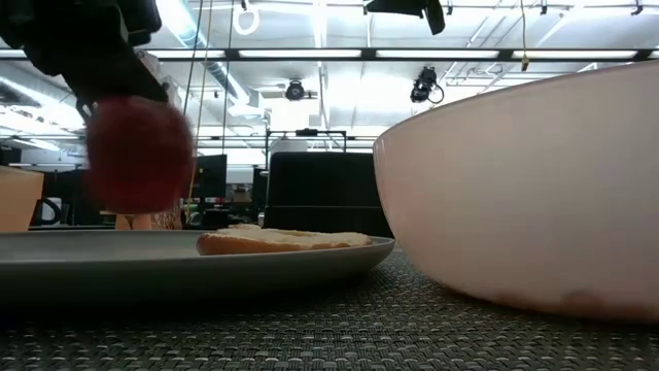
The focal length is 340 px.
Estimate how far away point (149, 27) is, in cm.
31.8
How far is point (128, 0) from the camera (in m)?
0.289
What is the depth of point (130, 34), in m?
0.312
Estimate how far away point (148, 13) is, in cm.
30.9
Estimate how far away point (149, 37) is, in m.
0.336
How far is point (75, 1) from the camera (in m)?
0.236
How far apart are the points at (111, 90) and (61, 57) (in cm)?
3.5
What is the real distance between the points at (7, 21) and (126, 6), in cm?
8.2
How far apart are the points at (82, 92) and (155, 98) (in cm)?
6.6
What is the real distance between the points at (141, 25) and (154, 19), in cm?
1.3
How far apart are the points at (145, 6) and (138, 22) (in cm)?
1.6
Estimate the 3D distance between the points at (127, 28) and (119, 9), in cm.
1.9
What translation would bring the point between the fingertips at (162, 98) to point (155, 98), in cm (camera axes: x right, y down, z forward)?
-0.2, 0.2, -0.6
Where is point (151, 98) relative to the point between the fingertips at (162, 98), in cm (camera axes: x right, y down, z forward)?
-0.5, 0.1, -0.5
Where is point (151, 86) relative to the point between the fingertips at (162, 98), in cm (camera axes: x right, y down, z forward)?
-0.5, -0.8, -0.5
